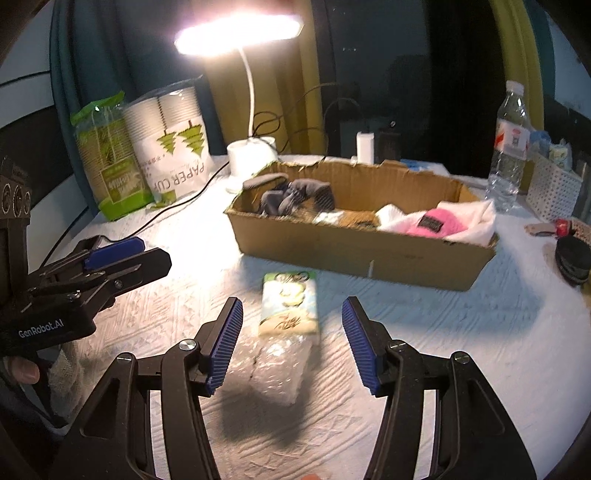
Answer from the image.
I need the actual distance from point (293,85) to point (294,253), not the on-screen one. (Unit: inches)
around 19.4 in
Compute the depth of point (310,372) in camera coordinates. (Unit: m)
around 0.152 m
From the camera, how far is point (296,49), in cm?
around 40.6 cm
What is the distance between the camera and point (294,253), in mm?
around 224 mm
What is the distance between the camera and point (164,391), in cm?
around 5.0 cm
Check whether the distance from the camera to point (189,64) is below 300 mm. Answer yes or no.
no
